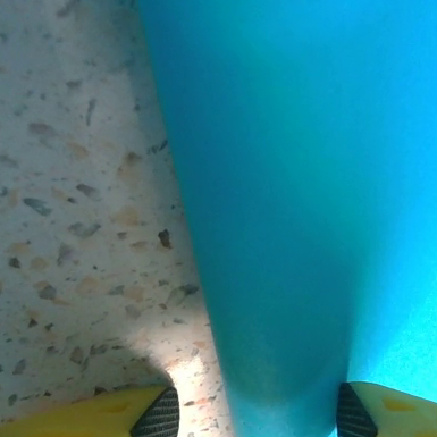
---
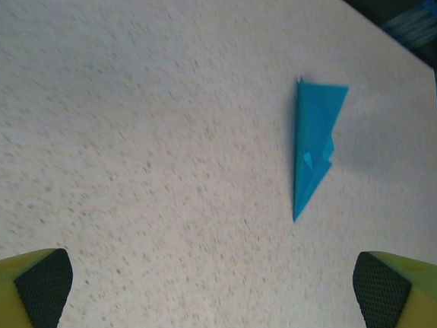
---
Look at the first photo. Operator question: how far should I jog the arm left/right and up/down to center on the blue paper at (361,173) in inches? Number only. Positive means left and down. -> -0.8, -1.8
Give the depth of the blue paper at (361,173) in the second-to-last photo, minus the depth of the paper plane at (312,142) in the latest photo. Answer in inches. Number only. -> -12.6
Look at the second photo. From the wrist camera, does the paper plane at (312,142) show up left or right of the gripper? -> right
